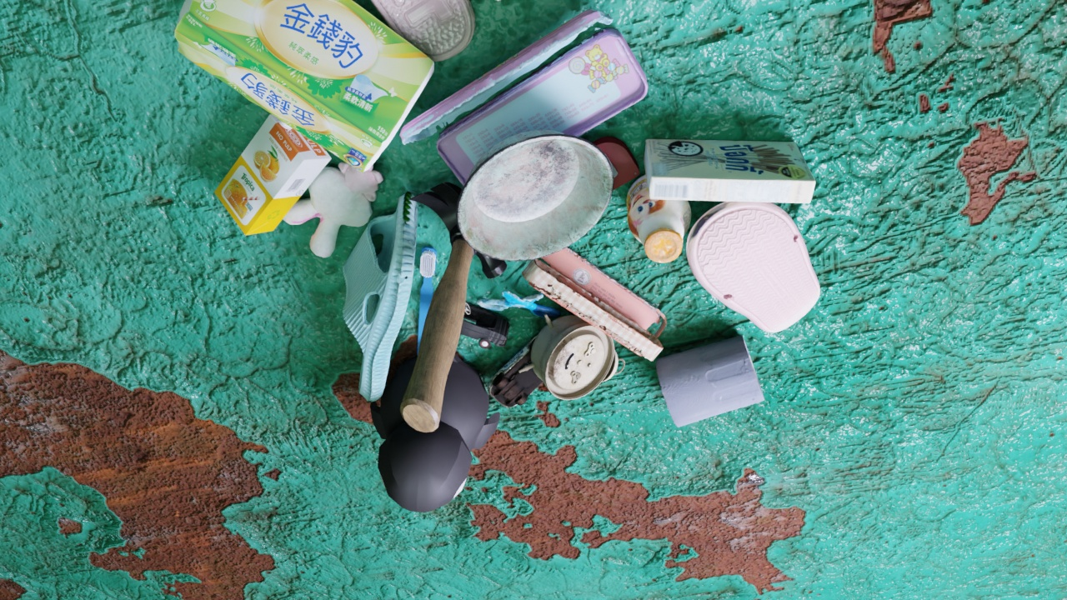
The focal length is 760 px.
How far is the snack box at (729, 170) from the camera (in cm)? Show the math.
Edges: (645, 169), (811, 172)
Physical size ~ 15.9 cm
Apparent size = sqrt((811 - 645)**2 + (172 - 169)**2) = 166 px
Depth = focal length * physical size / apparent size = 760 * 15.9 / 166 = 72.8 cm
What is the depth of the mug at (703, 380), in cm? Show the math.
Edges: (662, 394), (753, 367)
Physical size ~ 11.2 cm
Apparent size = sqrt((753 - 662)**2 + (394 - 367)**2) = 95 px
Depth = focal length * physical size / apparent size = 760 * 11.2 / 95 = 89.6 cm
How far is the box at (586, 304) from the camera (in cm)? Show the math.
Edges: (531, 261), (663, 348)
Physical size ~ 17.3 cm
Apparent size = sqrt((663 - 531)**2 + (348 - 261)**2) = 158 px
Depth = focal length * physical size / apparent size = 760 * 17.3 / 158 = 83.2 cm
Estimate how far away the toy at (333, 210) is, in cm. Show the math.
Edges: (382, 176), (310, 248)
Physical size ~ 10.7 cm
Apparent size = sqrt((382 - 310)**2 + (248 - 176)**2) = 102 px
Depth = focal length * physical size / apparent size = 760 * 10.7 / 102 = 79.7 cm
